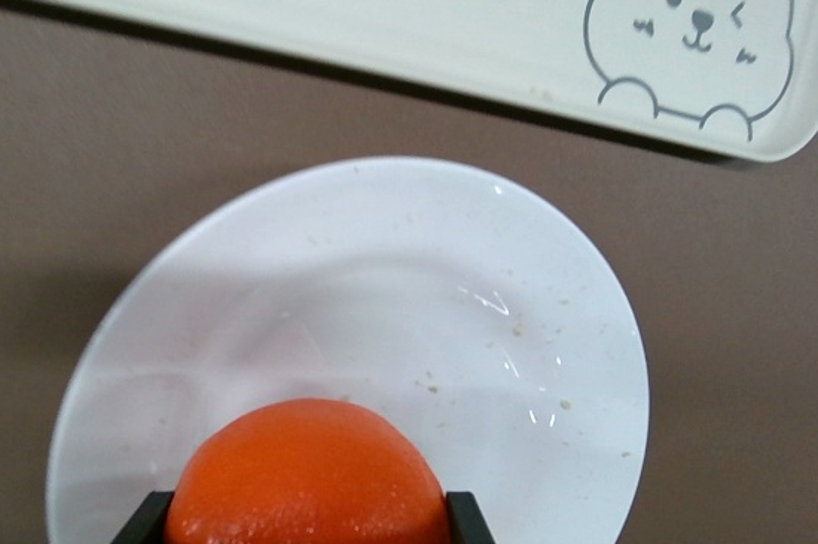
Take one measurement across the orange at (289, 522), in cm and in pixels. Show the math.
Real span: about 6.7 cm
Opposite edges: (167, 522), (446, 522)
Span in the image = 446 - 167 = 279 px
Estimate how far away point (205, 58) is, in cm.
19.1
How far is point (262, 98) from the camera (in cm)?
19.9
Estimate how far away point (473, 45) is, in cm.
21.3
